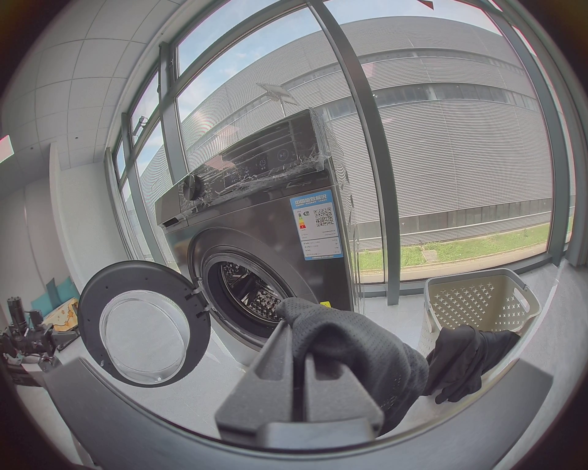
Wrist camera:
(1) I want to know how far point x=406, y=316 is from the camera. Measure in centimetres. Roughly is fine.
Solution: Approximately 66 centimetres
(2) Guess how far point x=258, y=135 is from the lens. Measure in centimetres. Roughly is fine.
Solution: Approximately 23 centimetres
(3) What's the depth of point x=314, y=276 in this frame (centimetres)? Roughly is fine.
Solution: Approximately 28 centimetres
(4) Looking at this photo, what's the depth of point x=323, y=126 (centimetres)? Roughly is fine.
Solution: Approximately 21 centimetres
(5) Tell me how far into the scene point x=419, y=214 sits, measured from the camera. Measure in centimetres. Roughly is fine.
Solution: Approximately 69 centimetres
